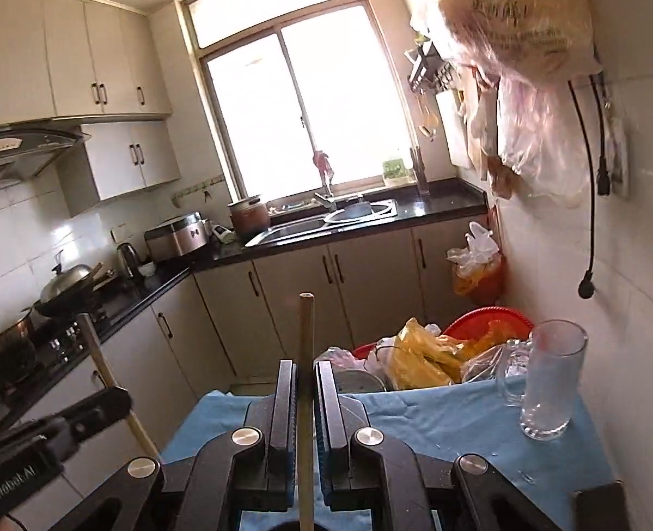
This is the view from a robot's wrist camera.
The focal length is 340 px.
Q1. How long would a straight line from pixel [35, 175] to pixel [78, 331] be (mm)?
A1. 886 mm.

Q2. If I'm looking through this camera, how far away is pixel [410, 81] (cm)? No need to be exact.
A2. 155 cm.

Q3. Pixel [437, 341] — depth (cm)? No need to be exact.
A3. 86 cm.

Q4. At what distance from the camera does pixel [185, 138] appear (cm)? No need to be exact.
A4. 194 cm.

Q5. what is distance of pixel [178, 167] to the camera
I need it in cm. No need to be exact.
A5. 202 cm.

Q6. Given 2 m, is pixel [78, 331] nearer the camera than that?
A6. Yes.

